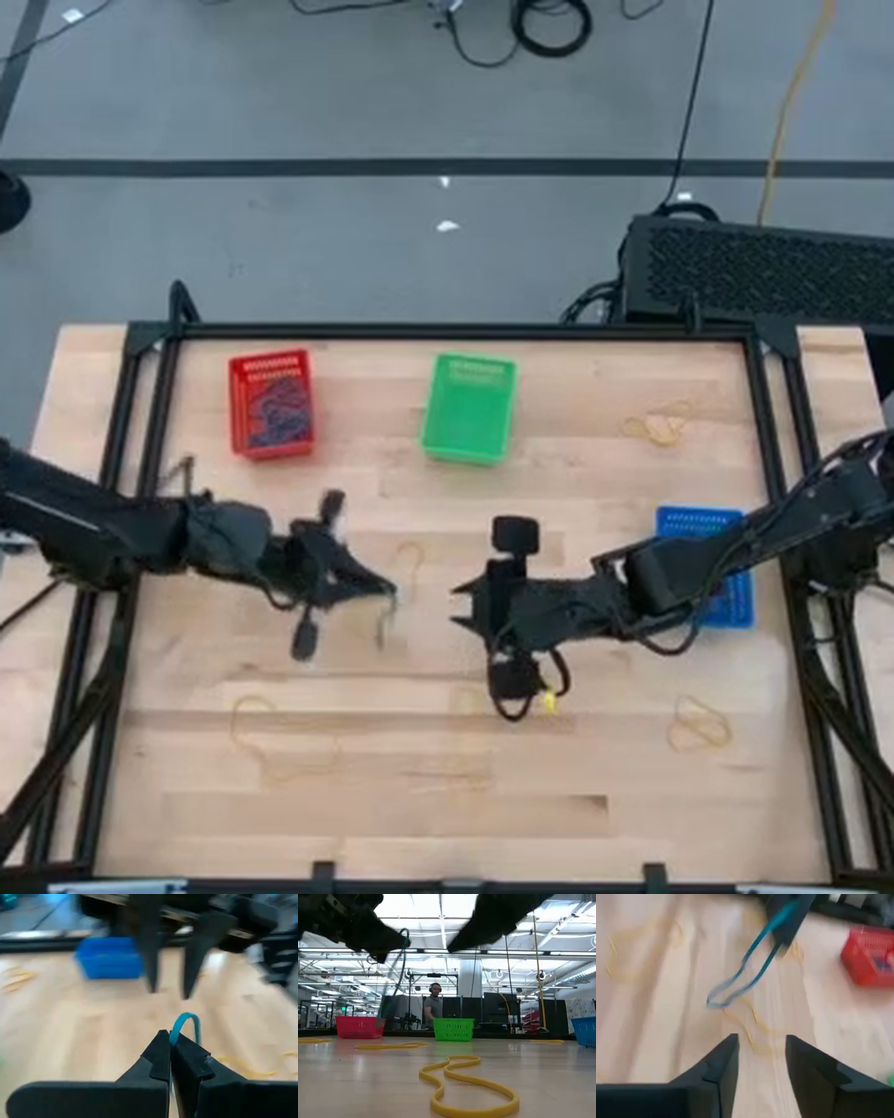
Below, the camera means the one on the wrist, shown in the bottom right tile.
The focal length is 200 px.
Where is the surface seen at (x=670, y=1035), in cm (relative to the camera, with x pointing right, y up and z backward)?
(-9.1, -3.6, -24.5)

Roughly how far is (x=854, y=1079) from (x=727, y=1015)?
22.7 centimetres

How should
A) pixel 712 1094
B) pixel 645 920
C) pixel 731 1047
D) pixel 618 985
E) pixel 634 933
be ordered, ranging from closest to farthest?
pixel 712 1094 → pixel 731 1047 → pixel 618 985 → pixel 634 933 → pixel 645 920

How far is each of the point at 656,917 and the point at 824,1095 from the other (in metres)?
0.387

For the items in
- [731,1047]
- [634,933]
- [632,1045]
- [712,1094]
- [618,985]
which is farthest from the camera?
[634,933]

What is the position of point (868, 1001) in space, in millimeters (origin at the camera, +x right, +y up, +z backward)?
(231, 9, -377)

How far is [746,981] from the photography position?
325mm

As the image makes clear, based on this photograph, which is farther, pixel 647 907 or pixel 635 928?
pixel 647 907

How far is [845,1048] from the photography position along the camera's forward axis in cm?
30.4

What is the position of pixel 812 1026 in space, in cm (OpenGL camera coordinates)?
(10.5, -3.1, -31.1)

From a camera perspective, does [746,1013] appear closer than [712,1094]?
No

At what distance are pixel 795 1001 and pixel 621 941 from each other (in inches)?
11.30

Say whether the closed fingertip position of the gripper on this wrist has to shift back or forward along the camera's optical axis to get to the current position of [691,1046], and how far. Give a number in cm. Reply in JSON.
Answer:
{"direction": "forward", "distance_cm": 13.6}

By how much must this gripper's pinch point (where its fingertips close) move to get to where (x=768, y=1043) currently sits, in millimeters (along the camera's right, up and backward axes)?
(23, -32, -166)

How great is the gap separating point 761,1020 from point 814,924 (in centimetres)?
31.3

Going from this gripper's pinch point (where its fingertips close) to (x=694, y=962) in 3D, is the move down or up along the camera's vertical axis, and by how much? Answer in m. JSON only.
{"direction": "up", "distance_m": 0.087}

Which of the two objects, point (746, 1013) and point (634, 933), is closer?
point (746, 1013)

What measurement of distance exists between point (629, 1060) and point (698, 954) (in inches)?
7.50

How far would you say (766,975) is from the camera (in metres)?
0.344

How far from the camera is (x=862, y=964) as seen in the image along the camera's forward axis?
0.369 metres

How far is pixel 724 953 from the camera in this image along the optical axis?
0.346 meters

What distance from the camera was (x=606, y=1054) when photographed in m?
0.215

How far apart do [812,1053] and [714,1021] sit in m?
0.201

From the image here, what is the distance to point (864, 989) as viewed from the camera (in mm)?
392

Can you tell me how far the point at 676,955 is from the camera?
1.037ft

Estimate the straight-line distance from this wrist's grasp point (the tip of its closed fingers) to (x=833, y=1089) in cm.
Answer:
5.2

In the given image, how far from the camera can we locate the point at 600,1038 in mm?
223
